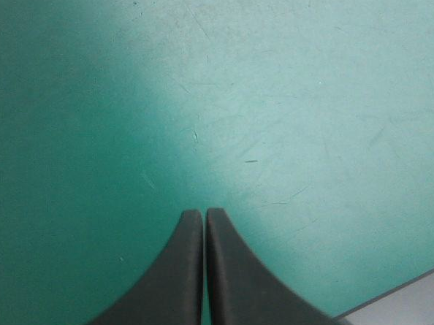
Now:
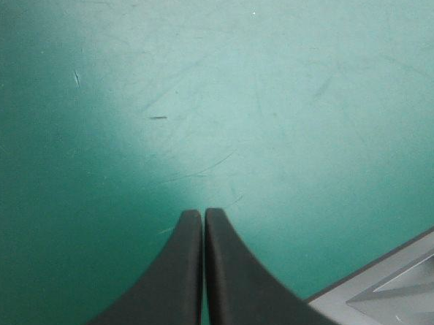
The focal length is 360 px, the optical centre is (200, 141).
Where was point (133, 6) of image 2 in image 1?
[232, 85]
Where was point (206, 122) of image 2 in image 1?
[286, 164]
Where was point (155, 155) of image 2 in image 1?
[250, 188]
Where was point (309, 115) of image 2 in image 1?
[367, 157]
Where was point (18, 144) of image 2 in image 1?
[159, 181]
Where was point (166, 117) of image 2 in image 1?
[257, 161]
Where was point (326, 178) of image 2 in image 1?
[384, 206]
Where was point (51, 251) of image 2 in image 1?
hidden
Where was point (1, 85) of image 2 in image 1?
[149, 142]
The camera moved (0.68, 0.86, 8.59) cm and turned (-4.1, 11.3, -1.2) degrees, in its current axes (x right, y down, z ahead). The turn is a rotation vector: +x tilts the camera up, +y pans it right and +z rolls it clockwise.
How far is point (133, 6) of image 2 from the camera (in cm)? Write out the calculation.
Same point in image 1: (232, 85)
Lens distortion: small
Corrected for the turn = (232, 85) rotated by (4.1, -11.3, 1.2) degrees = (162, 58)
Parallax in y = 58 - 6 = 52 px
Pixels from centre = 58 - 141 = -83 px
Depth = (focal length · move down - pixels from centre · move ahead) / parallax = (360 · 0.86 - (-83) · 8.59) / 52 = (309.6 - (-712.97)) / 52 = 1022.57 / 52 = 19.7 cm
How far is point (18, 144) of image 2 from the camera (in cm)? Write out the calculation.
Same point in image 1: (159, 181)
Lens distortion: small
Corrected for the turn = (159, 181) rotated by (4.1, -11.3, 1.2) degrees = (84, 155)
Parallax in x = 84 - 18 = 66 px
Pixels from centre = 84 - 200 = -116 px
Depth = (focal length · move right - pixels from centre · move ahead) / parallax = (360 · 0.68 - (-116) · 8.59) / 66 = (244.8 - (-996.44)) / 66 = 1241.24 / 66 = 18.8 cm
